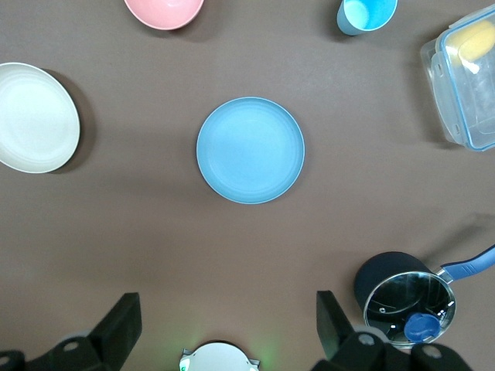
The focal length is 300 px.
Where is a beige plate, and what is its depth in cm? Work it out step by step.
Pixel: (35, 116)
Edge pixels: (40, 69), (40, 173)
Size in pixels = 173 − 69 = 104 px
Actual size ≈ 19.1 cm
Distance from the camera = focal length × actual size / size in pixels = 300 × 19.1 / 104 = 55.1 cm
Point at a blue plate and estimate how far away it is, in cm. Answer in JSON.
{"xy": [250, 151], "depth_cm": 57.2}
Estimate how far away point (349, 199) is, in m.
0.595
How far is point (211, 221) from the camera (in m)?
0.616
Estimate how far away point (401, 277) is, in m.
0.542
